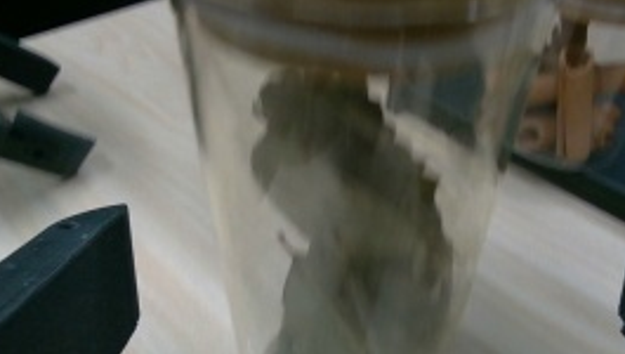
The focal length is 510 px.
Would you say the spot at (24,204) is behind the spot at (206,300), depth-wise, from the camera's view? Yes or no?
Yes.
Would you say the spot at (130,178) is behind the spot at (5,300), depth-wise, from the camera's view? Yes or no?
Yes.
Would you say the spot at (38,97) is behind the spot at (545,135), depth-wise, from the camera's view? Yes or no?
Yes.
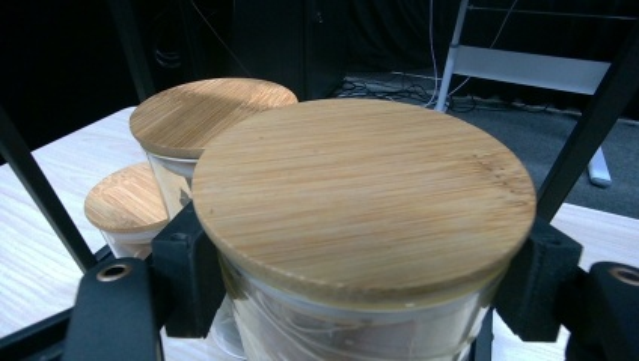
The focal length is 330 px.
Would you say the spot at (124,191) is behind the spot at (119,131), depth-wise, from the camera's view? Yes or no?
No.
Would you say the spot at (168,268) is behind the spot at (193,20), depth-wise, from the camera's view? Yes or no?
No.
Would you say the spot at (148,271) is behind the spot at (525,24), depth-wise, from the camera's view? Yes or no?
No.
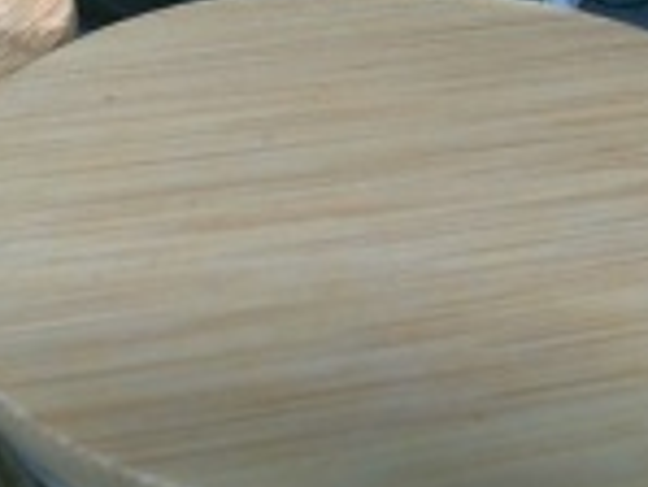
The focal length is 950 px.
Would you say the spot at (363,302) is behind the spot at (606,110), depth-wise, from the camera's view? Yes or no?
No.
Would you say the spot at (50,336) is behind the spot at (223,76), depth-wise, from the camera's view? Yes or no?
No.
